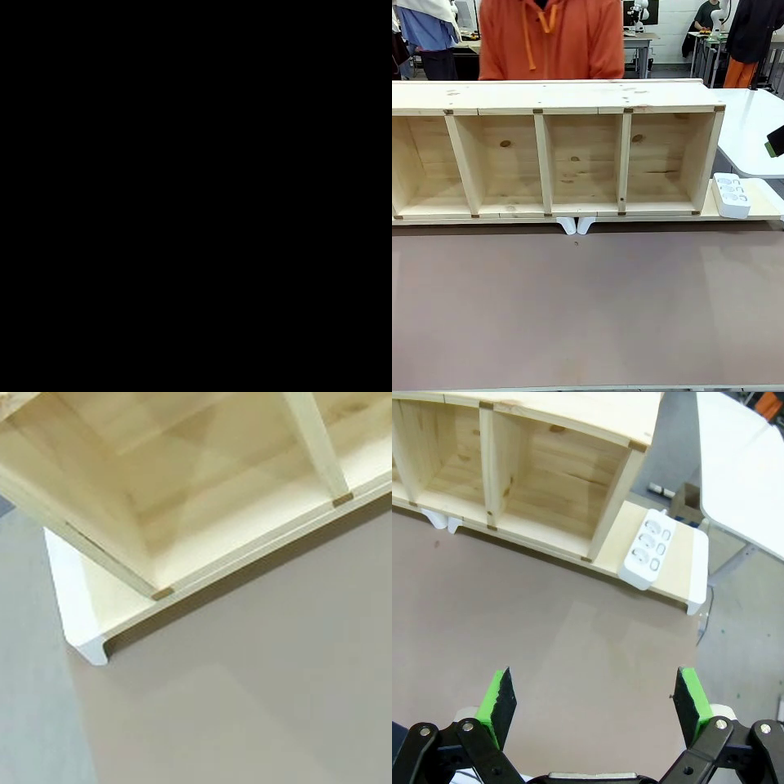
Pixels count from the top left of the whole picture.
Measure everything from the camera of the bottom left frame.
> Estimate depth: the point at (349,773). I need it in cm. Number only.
48.4
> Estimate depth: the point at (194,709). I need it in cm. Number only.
57.0
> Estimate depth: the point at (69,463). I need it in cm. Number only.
49.0
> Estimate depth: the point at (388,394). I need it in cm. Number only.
52.9
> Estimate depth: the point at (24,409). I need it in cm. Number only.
44.8
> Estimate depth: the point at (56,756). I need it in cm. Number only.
158.2
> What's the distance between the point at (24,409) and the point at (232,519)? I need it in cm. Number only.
21.7
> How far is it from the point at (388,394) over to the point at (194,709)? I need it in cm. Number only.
36.6
